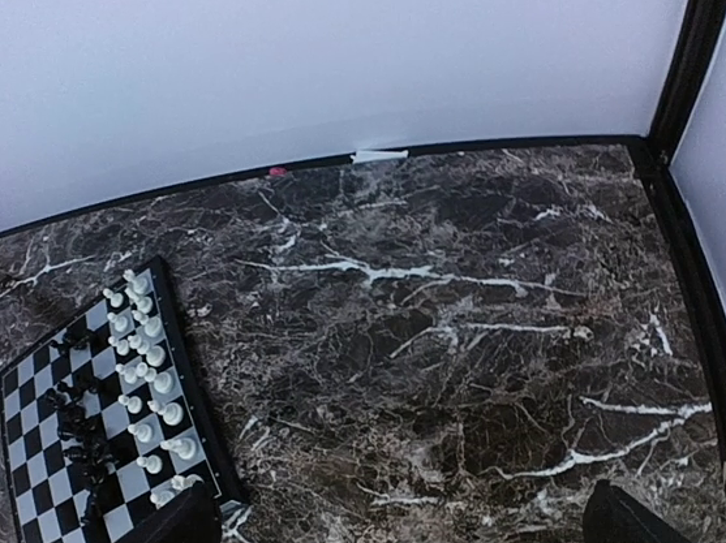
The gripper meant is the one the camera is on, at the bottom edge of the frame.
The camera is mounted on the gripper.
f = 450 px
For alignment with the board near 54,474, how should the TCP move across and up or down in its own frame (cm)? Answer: Go 34.3 centimetres left and 21.5 centimetres down.
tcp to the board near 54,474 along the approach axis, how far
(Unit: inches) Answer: Still 6.0 inches.
